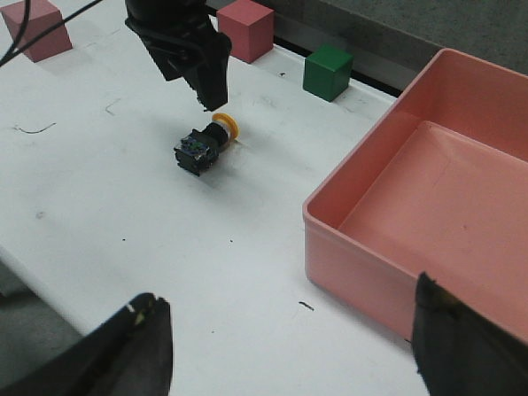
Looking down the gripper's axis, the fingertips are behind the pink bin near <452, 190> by 0.38 meters.
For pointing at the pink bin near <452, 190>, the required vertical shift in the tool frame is down.
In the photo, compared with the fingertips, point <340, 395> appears lower.
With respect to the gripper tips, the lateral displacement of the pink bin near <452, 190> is 0.19 meters right.
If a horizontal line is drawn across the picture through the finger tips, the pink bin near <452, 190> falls above it.
